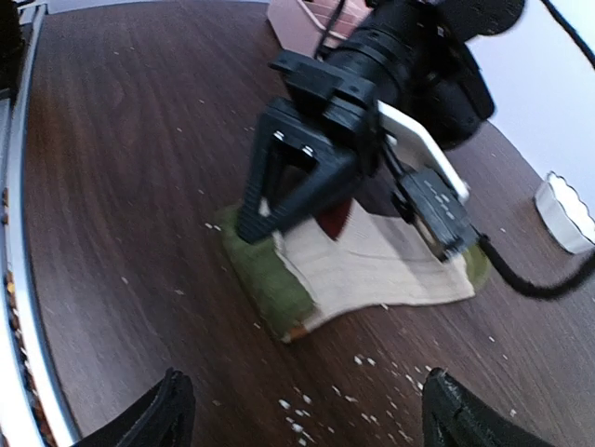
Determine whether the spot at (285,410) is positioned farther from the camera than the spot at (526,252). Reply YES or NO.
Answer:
NO.
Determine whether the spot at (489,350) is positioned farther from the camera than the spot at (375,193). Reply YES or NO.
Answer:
NO.
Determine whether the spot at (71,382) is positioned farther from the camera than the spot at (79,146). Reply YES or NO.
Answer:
NO.
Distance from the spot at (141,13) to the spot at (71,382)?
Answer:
491 mm.
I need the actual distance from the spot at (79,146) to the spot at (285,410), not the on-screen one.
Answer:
236 mm.
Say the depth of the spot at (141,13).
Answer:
369 mm.
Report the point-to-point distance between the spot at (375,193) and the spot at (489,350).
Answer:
167 mm.
